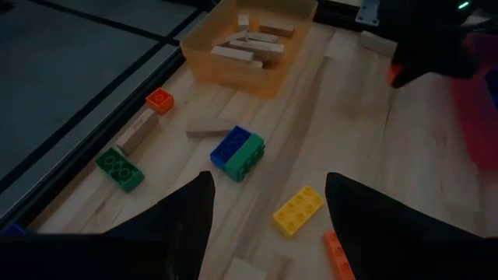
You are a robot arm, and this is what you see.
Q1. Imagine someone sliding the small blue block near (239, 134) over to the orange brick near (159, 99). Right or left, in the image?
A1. Left

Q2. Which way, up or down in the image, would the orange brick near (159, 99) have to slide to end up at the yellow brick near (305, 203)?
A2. Down

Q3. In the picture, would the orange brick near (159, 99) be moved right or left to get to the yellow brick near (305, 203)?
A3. Right

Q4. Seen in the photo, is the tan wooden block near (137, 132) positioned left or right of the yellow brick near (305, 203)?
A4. Left

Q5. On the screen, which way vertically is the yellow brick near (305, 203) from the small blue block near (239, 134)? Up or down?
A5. Down

